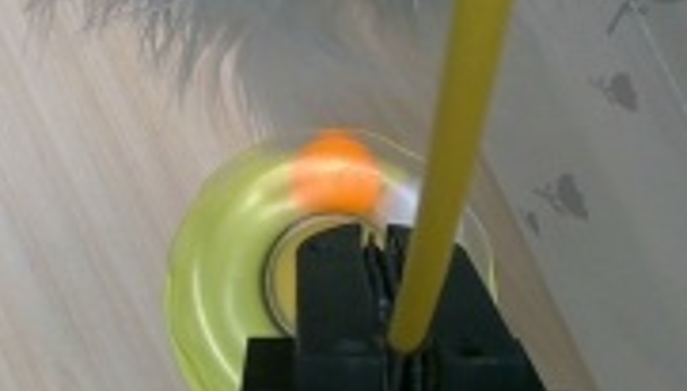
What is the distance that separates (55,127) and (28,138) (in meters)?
0.01

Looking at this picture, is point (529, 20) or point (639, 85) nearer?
point (639, 85)

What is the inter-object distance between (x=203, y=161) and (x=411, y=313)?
0.30 metres

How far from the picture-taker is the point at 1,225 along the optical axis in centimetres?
36.9

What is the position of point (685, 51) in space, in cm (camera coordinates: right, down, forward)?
(8.3, -3.5, 20.8)

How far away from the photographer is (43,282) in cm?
36.8

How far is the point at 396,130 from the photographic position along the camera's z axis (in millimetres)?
384

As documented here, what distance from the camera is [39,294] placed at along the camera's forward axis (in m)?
0.37

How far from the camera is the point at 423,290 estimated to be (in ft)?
0.28

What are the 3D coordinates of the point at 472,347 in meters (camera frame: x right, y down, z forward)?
(0.013, 0.016, 0.085)

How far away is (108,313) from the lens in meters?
0.37

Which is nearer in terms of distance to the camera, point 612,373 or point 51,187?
point 612,373

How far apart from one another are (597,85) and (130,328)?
0.23 metres

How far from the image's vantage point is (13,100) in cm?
37.6

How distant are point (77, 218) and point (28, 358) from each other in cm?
6.8

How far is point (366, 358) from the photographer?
0.09m

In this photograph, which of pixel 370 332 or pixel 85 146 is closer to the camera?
pixel 370 332

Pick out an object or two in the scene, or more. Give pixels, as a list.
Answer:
- yellow rod (476,36)
